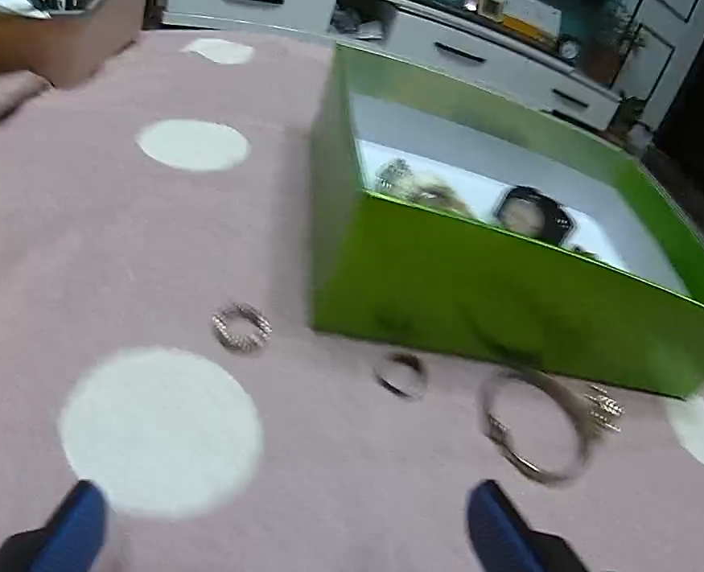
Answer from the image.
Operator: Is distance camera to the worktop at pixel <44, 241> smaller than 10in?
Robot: Yes.
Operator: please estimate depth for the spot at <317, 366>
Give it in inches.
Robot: About 8in.
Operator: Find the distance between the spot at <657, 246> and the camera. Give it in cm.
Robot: About 34cm.
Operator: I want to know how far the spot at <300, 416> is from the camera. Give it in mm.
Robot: About 182mm.
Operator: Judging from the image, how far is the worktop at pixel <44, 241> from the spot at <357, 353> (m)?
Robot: About 0.16m.
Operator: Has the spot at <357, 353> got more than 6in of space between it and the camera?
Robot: Yes.
